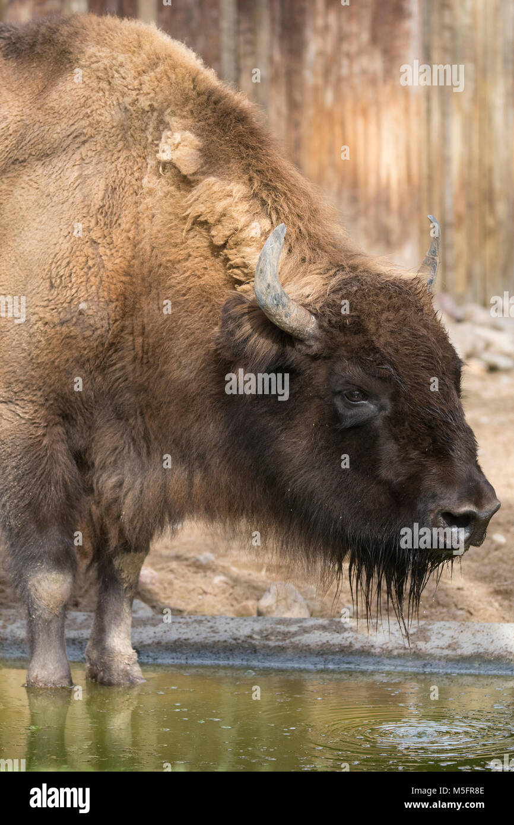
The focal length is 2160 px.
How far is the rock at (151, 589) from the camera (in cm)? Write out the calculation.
Edge pixels: (148, 567), (152, 609)
Physical size ≈ 26.2 cm
Apparent size = √((152 - 148)² + (609 - 567)²) = 42 px
Distance from the camera = focal length · physical size / apparent size = 2160 · 26.2 / 42 = 1347.4 cm
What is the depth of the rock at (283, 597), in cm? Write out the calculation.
Edge pixels: (257, 609), (310, 612)
Physical size ≈ 31.3 cm
Apparent size = √((310 - 257)² + (612 - 609)²) = 53 px
Distance from the camera = focal length · physical size / apparent size = 2160 · 31.3 / 53 = 1275.6 cm
